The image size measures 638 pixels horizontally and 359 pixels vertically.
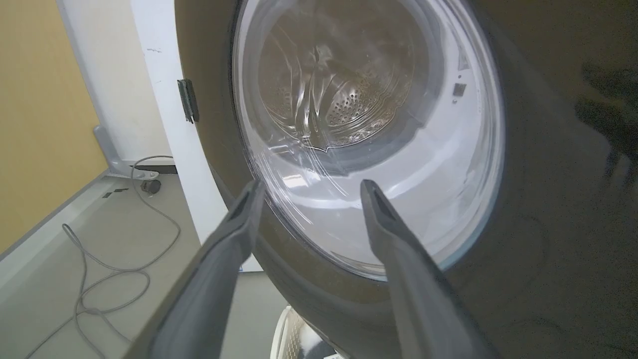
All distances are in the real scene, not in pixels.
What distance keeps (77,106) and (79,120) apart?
4.8cm

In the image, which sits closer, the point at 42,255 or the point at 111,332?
the point at 111,332

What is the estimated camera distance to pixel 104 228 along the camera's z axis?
786 millimetres

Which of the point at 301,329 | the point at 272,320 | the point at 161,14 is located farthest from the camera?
the point at 272,320

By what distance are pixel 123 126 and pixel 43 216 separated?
398 millimetres

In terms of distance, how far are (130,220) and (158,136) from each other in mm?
342

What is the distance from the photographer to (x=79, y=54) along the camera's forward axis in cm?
77.5

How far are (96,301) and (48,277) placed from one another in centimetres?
20.0

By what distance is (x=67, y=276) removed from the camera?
628mm

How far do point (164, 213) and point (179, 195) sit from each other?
10.3 centimetres

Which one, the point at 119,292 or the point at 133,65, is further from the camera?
the point at 133,65

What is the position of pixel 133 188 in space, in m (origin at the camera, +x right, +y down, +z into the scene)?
(-0.732, 0.057, 0.973)

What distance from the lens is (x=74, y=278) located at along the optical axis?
24.61 inches

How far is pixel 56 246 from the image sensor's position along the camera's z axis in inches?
28.20

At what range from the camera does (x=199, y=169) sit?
17.79 inches

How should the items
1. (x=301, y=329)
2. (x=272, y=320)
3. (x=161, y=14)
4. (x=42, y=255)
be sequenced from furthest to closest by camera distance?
(x=42, y=255), (x=272, y=320), (x=301, y=329), (x=161, y=14)

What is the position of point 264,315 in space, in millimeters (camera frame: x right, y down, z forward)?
(-115, 323, 550)

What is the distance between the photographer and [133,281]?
0.62 metres

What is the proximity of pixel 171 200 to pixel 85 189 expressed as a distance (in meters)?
0.29

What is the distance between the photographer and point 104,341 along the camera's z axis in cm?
49.9

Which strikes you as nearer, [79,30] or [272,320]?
[272,320]

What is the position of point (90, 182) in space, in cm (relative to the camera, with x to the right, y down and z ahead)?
(-81.7, 3.1, 86.5)

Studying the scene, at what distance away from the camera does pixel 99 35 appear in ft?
2.47
